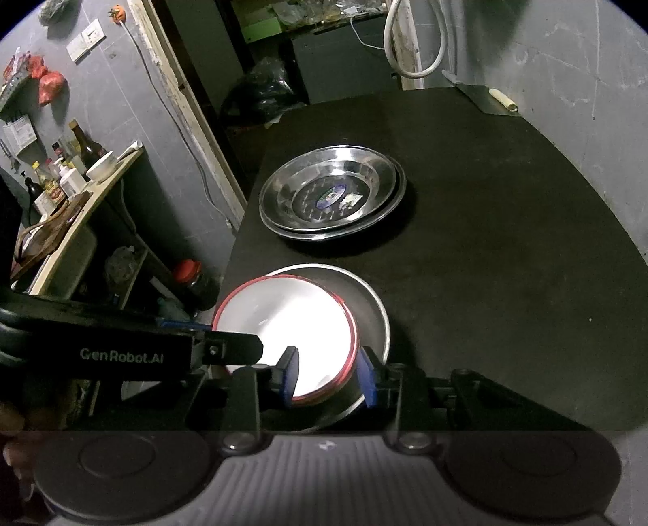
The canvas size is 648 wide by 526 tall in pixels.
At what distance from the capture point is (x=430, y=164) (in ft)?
1.211

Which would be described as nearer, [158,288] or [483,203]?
[483,203]

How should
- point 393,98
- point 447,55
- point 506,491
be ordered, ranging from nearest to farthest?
point 506,491 < point 393,98 < point 447,55

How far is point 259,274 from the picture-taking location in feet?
1.030

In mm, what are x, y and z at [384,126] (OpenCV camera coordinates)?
(94, -266, 466)

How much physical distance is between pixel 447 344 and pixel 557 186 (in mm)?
273

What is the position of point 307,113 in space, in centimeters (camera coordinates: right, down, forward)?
(-4.8, -36.3, 58.3)

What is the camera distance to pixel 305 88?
3.594 feet

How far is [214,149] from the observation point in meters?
0.962

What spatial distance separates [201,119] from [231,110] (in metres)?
0.886

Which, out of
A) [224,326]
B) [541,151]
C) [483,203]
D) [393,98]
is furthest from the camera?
[393,98]

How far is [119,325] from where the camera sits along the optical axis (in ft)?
0.292

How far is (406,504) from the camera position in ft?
0.123

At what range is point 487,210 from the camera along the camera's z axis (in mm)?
295

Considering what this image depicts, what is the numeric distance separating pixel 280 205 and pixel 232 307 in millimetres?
195

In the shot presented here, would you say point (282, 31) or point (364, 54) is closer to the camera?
point (364, 54)

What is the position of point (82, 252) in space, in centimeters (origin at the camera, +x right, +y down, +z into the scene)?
(-82.0, -9.5, 75.3)

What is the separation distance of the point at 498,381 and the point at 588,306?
0.397 ft

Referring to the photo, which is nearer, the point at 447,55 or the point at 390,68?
the point at 447,55

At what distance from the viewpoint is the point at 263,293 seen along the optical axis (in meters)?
0.185

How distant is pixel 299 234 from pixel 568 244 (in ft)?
0.928

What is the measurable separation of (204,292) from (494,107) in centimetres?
127.0

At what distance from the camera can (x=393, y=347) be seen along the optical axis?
231mm
